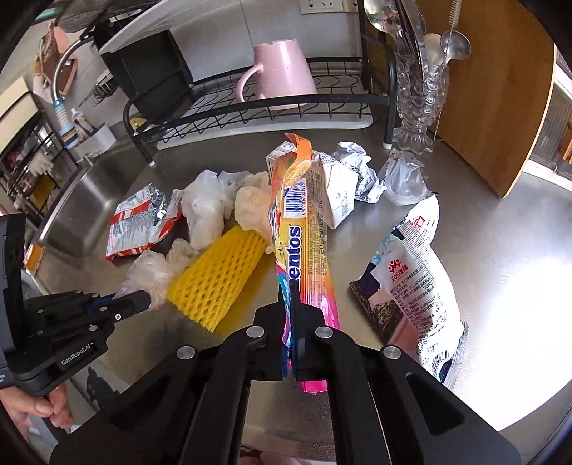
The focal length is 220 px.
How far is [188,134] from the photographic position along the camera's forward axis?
0.30m

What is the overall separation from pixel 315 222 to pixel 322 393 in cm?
12.1

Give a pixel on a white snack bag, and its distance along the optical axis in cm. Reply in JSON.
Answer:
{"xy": [411, 279], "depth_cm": 10.9}

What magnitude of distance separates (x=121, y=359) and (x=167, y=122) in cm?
31.1

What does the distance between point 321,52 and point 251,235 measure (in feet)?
1.38

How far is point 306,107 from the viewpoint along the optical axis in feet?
0.86

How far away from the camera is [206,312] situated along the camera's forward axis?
156 millimetres

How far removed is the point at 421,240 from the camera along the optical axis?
0.11 meters

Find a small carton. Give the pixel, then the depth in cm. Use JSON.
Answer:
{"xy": [336, 193], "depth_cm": 16.4}

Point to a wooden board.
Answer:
(501, 89)

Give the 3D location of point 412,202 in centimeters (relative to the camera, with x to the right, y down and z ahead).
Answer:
(12.9, -3.3, 19.7)

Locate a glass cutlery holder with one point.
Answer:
(418, 97)

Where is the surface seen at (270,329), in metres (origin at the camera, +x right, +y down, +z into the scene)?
(-0.006, 0.039, 0.085)

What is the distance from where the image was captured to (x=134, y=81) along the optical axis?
9.82 inches

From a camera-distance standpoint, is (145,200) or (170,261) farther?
(145,200)

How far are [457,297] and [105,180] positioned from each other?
27.35 inches

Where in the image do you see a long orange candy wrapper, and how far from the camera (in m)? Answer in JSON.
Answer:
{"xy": [307, 243], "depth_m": 0.129}

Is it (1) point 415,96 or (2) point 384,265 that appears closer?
(2) point 384,265

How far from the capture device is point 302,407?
12.1 centimetres

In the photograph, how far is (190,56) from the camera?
0.36 meters

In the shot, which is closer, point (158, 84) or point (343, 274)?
point (343, 274)

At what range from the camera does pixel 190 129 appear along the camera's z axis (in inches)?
11.83
